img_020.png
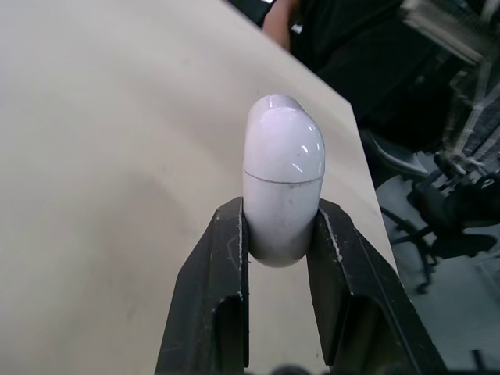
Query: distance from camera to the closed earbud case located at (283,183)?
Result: The camera sees the closed earbud case located at (283,183) at a depth of 7.0 cm.
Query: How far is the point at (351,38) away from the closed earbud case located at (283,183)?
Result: The direct distance between the point at (351,38) and the closed earbud case located at (283,183) works out to 86.6 cm.
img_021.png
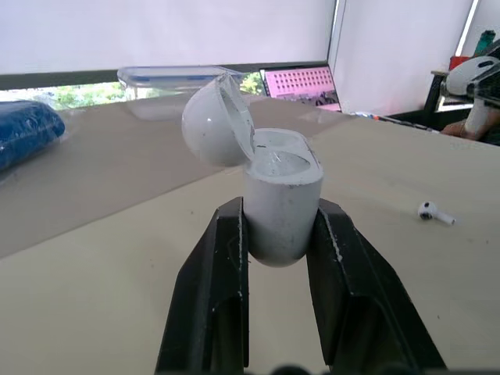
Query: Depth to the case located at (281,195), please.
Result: In camera coordinates, the case located at (281,195) has a depth of 7.1 cm.
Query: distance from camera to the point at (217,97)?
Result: In this image, the depth of the point at (217,97) is roughly 6.8 cm.
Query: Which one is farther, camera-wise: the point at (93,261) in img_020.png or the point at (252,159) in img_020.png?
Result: Of the point at (93,261) in img_020.png and the point at (252,159) in img_020.png, the one with the larger depth is the point at (93,261) in img_020.png.
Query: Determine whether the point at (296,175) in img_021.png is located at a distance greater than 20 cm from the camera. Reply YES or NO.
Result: NO
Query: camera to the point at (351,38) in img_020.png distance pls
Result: The point at (351,38) in img_020.png sits 80.0 cm from the camera.
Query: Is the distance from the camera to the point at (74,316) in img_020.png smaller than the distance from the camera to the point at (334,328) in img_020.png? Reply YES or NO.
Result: NO
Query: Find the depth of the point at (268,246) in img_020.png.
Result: The point at (268,246) in img_020.png appears at a camera distance of 7.9 cm.
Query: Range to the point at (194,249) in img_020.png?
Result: The distance from the camera to the point at (194,249) in img_020.png is 7.1 cm.
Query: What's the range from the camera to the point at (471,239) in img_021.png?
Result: The depth of the point at (471,239) in img_021.png is 24.6 cm.
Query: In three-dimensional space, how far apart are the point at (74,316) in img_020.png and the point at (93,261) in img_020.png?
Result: The real-world distance between the point at (74,316) in img_020.png and the point at (93,261) in img_020.png is approximately 2.0 cm.
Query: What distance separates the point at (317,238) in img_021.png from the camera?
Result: The camera sees the point at (317,238) in img_021.png at a depth of 8.0 cm.
